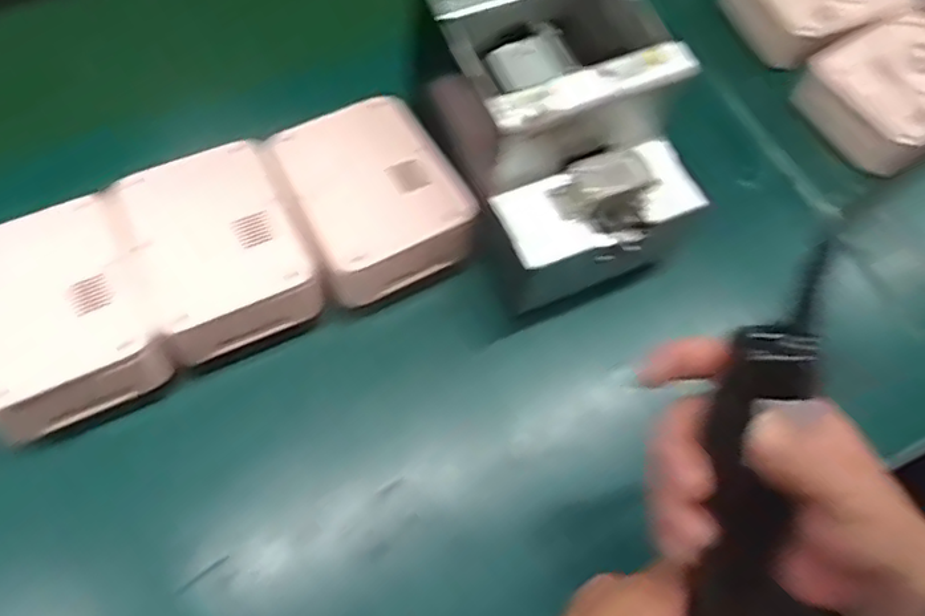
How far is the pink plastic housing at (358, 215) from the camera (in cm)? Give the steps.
Edges: (334, 111), (417, 282)
Actual size ≈ 12.8 cm
Size in pixels = √((417 - 334)² + (282 - 111)²) = 190 px
Focal length ≈ 750 px
Distance = focal length · actual size / size in pixels = 750 · 12.8 / 190 = 50.5 cm
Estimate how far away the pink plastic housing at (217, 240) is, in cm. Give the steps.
Edges: (179, 158), (253, 343)
Actual size ≈ 12.8 cm
Size in pixels = √((253 - 179)² + (343 - 158)²) = 199 px
Distance = focal length · actual size / size in pixels = 750 · 12.8 / 199 = 48.2 cm
